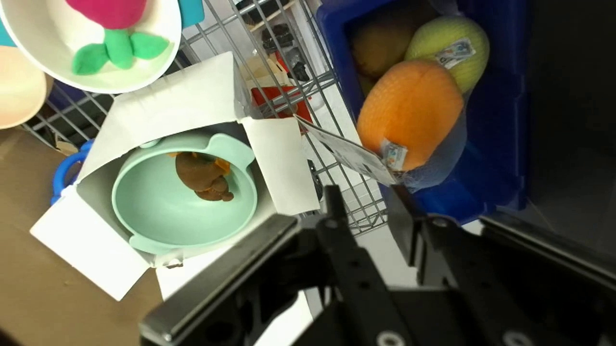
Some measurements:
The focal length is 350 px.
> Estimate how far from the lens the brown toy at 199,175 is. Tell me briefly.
29.8 centimetres or so.
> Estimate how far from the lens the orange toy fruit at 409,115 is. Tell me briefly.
22.1 centimetres or so.
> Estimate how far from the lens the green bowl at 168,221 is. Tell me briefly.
33.9 centimetres or so.
